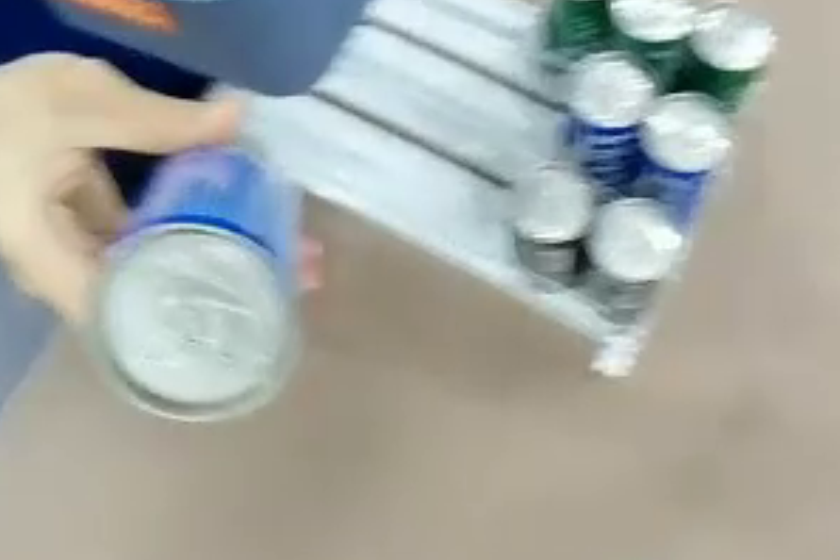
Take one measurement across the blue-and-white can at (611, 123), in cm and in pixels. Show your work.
Actual size ≈ 4.3 cm
Edge pixels: (570, 112), (638, 131)
Size in the image = √((638 - 570)² + (131 - 112)²) = 71 px
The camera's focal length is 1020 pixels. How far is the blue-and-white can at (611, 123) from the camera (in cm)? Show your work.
Depth = focal length · actual size / size in the image = 1020 · 4.3 / 71 = 61.8 cm
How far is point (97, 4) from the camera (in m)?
0.467
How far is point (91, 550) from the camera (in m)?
0.710
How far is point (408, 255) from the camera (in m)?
0.733
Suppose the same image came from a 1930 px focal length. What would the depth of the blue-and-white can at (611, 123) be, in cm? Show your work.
Depth = focal length · actual size / size in the image = 1930 · 4.3 / 71 = 116.9 cm
